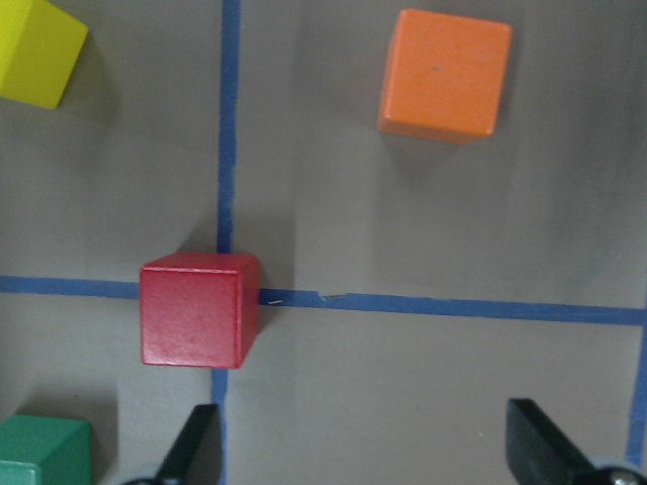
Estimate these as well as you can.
Q1. Which way would a fan aimed from the green cube near [43, 450] at the red block near [198, 297] push the air, left or right as seen by the camera?
A1. right

Q2. If a perception system reported the red block near [198, 297]'s side relative to the gripper in the camera view with left and right swapped by a bug, which side would it report, left or right?
A2. right

